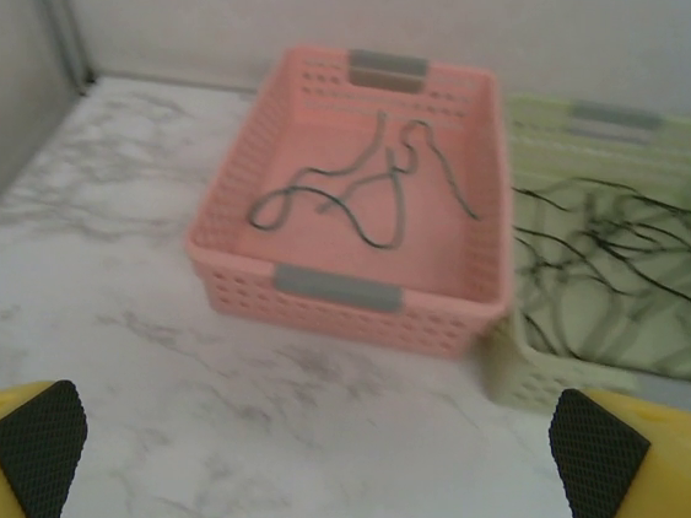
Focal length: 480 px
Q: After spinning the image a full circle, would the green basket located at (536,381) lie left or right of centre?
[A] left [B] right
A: B
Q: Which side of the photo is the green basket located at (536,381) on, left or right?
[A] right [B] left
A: A
